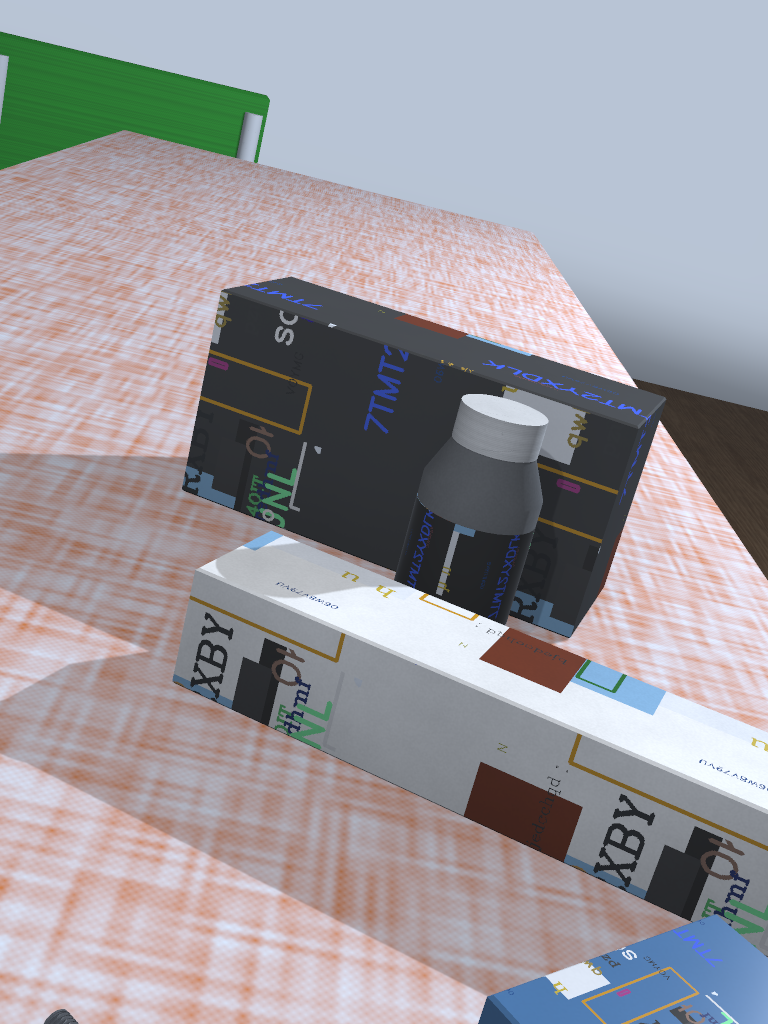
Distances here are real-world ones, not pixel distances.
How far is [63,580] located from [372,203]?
1220 millimetres

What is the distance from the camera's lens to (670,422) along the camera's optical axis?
4.352m

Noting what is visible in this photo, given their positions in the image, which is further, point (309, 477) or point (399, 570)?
point (309, 477)

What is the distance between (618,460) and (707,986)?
22.7 centimetres

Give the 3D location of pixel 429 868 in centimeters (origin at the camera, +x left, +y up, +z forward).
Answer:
(-1.2, -9.3, 32.9)

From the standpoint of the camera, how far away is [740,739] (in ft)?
1.156

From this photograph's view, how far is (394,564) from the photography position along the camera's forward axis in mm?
505

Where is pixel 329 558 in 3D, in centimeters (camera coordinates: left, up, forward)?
(1.7, -1.5, 40.1)

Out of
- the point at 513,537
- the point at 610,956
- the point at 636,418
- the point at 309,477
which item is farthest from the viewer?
the point at 309,477

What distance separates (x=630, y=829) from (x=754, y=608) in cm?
25.6

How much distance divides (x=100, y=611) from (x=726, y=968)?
0.228m

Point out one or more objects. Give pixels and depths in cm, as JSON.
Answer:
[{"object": "box", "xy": [378, 406], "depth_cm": 49.0}]

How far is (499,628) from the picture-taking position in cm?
38.2

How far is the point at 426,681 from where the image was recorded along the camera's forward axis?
1.145 feet

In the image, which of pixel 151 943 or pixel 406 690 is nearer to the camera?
pixel 151 943

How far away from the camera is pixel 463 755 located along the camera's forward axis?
0.350 m

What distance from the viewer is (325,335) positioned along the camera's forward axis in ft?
1.611

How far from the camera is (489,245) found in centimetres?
147.7
